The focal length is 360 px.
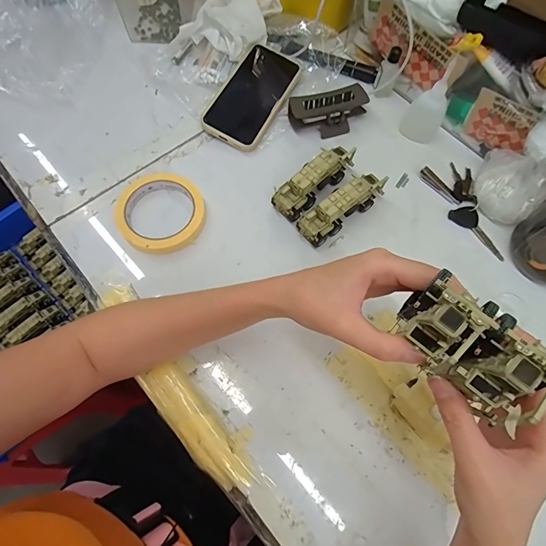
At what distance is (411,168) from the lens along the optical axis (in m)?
0.464

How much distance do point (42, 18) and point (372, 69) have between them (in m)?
0.468

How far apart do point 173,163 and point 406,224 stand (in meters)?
0.303

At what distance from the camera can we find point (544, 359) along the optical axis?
16.8cm

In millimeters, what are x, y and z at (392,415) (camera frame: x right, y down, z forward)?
(118, 141, 351)

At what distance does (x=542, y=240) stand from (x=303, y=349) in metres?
0.272

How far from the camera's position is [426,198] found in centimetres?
44.5

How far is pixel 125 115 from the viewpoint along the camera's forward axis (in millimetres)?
473

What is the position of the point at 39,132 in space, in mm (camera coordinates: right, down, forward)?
(-300, -180, 457)

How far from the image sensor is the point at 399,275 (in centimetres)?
22.9

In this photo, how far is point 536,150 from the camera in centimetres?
37.1

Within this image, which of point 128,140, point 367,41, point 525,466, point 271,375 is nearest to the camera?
point 525,466

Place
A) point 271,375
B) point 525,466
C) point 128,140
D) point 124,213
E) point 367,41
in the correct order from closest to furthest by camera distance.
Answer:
point 525,466 → point 271,375 → point 124,213 → point 128,140 → point 367,41

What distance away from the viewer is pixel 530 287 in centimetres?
39.0

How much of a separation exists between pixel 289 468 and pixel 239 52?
511 mm

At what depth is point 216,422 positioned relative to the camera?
34.0 cm

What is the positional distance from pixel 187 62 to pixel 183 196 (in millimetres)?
214

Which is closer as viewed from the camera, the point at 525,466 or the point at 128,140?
the point at 525,466

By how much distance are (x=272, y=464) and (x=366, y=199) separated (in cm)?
29.5

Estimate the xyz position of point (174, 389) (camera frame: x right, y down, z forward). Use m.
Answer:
(-0.096, 0.114, 0.347)

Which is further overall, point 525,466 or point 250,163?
point 250,163

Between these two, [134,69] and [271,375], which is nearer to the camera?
[271,375]

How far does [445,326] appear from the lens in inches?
7.26
